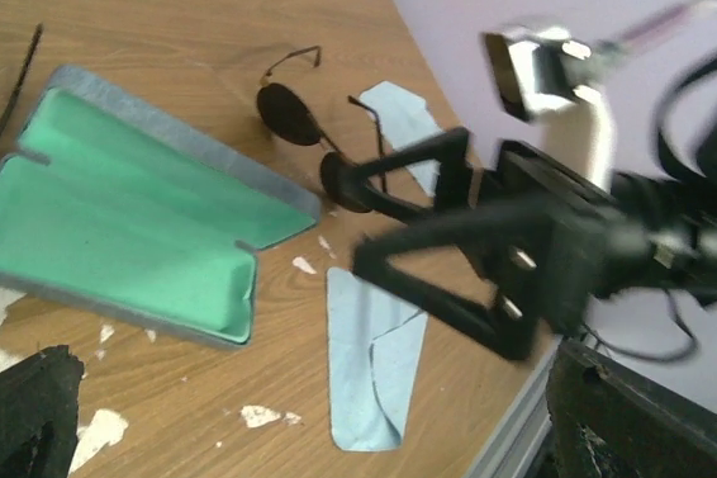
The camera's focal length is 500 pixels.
1. Tell me whether the light blue cloth seen at (375, 329) is left or right of the end effector.
right
2. what is distance of the light blue cloth seen at (375, 329) to the camera
Round it.
about 41 centimeters
